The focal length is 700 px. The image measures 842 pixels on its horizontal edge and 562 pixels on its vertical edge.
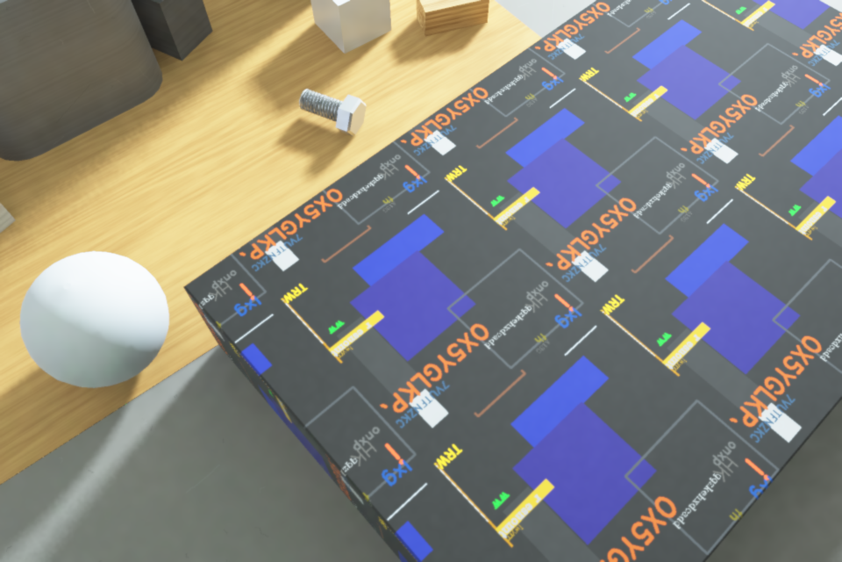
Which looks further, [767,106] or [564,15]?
[564,15]

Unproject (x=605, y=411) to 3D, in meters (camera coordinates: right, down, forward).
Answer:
(0.065, 0.046, 0.249)

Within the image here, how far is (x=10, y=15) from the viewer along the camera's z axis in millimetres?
321

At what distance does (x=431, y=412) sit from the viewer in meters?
0.249

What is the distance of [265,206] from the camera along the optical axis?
0.362 meters

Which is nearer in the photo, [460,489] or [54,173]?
[460,489]

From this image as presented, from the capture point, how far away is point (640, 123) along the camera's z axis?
0.316 m

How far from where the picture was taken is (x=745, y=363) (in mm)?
257

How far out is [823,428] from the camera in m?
0.301

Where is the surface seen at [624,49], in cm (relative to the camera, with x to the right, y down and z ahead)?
(9.8, -11.2, 34.0)

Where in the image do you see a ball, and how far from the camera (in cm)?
[94,320], 27.2 cm

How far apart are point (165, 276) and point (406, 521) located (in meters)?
0.183

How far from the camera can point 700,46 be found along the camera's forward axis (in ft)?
1.115

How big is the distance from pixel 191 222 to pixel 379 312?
140 millimetres

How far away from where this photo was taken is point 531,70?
0.333 metres

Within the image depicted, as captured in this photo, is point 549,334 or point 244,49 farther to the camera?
point 244,49

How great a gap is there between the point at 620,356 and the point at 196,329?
0.191m

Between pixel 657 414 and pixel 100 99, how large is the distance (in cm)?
32.4
